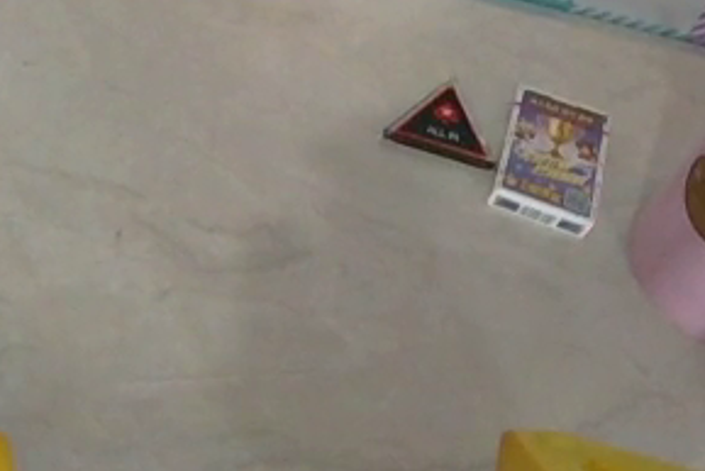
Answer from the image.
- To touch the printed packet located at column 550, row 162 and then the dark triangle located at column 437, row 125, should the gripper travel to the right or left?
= left
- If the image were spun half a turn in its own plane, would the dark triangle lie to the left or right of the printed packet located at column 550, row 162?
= right
